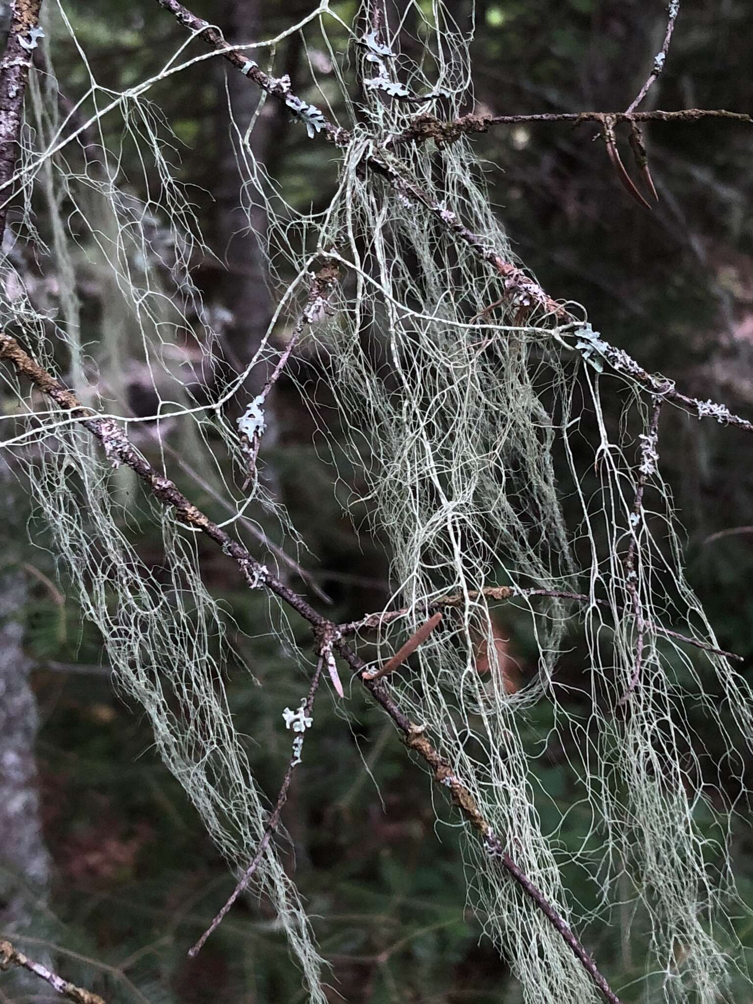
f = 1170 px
Operator: How long is the thin twig at (520, 593) in reality, in m?
Robot: 0.096 meters
Operator: How long is the small branch fork at (273, 814) in reality, in m?
Robot: 0.076 meters
Operator: How long is the dead twig at (633, 545) in reality, in m?
Robot: 0.073 meters
